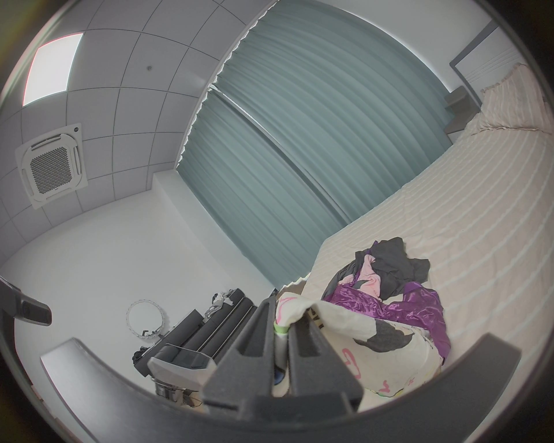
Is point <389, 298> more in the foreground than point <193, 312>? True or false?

true

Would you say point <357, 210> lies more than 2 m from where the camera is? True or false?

false

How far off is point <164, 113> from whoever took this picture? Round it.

about 1.4 m

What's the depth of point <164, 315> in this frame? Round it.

about 1.4 m

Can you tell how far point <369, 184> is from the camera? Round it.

about 1.3 m

